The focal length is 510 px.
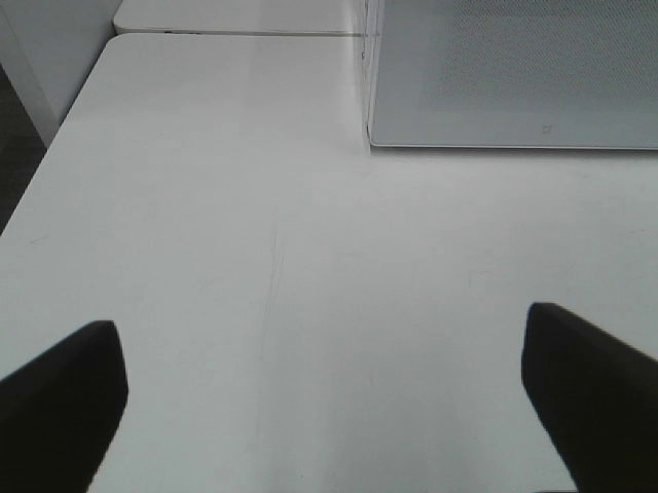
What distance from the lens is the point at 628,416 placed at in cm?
8.5

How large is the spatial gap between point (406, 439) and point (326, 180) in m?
0.258

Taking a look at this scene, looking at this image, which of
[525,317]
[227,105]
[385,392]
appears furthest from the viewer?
[227,105]

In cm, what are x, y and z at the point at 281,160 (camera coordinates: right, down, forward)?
(-4.8, -6.7, 53.2)

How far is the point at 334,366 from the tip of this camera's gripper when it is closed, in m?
0.273

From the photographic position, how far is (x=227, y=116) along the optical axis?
57.9 cm

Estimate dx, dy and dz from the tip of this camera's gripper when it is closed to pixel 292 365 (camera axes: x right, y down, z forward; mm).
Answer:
(-26, 75, 263)

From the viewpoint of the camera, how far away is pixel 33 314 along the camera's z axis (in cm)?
41.3

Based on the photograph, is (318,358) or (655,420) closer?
(655,420)

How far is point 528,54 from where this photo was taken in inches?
17.56

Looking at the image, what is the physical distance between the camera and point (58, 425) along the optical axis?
93 millimetres

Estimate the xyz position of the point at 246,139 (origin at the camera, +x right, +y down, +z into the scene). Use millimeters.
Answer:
(-88, -93, 554)

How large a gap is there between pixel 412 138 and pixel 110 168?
31.1cm

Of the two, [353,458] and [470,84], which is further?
[470,84]

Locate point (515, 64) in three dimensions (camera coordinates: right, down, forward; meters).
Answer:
(0.167, -0.142, 0.453)

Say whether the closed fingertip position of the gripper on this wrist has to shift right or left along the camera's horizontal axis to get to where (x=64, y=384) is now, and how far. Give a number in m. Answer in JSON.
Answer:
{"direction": "left", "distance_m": 0.049}

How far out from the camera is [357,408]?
14.27 inches

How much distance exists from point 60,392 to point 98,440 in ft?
0.066

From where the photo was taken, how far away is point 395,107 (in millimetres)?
489

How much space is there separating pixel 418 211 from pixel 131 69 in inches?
16.17

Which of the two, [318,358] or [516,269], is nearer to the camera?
[318,358]

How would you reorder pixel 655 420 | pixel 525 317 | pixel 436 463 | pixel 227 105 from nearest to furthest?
1. pixel 655 420
2. pixel 436 463
3. pixel 525 317
4. pixel 227 105

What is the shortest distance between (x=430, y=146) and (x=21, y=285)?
400 millimetres

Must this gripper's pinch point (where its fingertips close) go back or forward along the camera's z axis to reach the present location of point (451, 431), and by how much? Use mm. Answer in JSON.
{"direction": "forward", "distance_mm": 232}

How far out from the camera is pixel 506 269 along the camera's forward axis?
0.441 m

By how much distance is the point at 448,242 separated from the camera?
0.460 m

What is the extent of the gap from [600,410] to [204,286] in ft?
1.218
